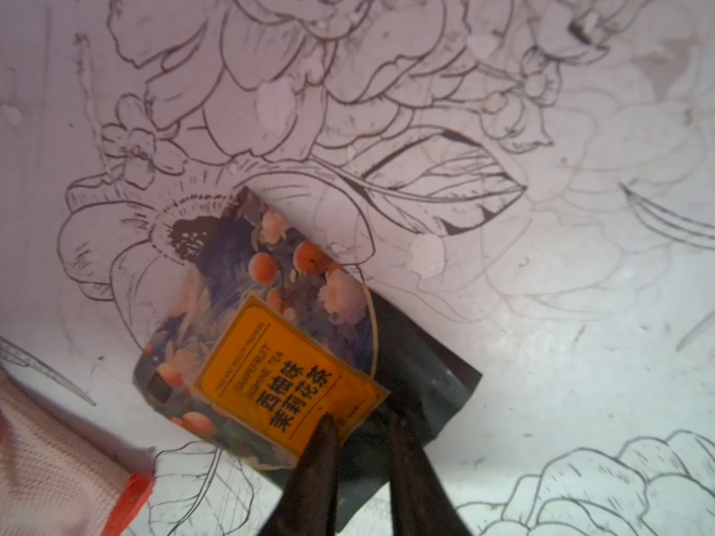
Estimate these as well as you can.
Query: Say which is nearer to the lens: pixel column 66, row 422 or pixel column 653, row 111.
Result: pixel column 653, row 111
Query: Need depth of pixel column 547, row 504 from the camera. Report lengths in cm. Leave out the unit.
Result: 10
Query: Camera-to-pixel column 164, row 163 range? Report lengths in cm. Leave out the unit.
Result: 9
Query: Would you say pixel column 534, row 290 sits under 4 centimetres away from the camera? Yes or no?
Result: No
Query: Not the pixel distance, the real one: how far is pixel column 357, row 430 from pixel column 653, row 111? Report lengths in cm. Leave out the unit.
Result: 11
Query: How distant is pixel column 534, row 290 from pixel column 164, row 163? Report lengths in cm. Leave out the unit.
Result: 11
